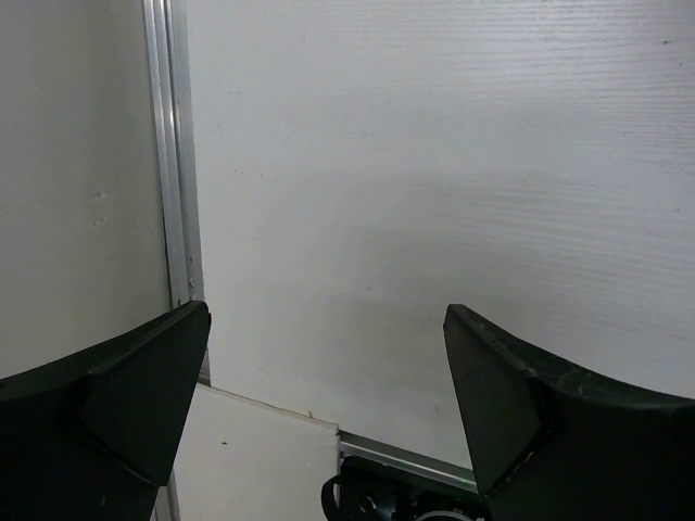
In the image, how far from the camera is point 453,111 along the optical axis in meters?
0.257

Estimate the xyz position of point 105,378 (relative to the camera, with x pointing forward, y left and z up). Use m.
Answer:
(0.088, 0.048, -0.024)

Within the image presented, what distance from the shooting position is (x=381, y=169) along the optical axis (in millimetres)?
285

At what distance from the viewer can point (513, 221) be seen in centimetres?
26.2

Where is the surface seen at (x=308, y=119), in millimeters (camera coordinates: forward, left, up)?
(295, 21, 100)

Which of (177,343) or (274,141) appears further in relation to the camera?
(274,141)

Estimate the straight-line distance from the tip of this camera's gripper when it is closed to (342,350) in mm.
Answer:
195

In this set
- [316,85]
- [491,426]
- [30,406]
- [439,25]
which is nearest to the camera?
[30,406]

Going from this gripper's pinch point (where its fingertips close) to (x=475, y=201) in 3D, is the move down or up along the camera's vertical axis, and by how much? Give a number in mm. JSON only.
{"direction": "up", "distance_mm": 56}

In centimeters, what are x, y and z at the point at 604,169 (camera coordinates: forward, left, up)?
(23.5, -14.8, 5.3)

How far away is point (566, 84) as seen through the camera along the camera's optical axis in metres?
0.231

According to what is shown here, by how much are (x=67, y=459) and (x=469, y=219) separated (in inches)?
9.62

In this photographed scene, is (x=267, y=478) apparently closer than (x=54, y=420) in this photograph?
No

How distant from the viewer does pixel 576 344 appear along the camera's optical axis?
267 millimetres

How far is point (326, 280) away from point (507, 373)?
0.239 meters

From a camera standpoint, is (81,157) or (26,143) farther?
(81,157)

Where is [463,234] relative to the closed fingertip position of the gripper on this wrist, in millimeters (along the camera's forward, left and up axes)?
(126, -85, 36)

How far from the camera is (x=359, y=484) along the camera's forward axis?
1.192ft

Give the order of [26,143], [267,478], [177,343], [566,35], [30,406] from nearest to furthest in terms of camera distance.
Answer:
[30,406] < [177,343] < [566,35] < [26,143] < [267,478]

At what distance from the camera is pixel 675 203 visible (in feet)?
0.745

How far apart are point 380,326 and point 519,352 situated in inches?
8.80

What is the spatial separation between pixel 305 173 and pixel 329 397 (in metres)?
0.185

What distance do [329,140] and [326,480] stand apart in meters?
0.290

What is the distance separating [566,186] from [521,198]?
0.025 m

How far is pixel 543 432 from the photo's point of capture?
7.5 centimetres

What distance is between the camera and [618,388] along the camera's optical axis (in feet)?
0.247

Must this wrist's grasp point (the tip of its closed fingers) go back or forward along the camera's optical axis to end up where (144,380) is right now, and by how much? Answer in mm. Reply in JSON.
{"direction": "back", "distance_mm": 45}
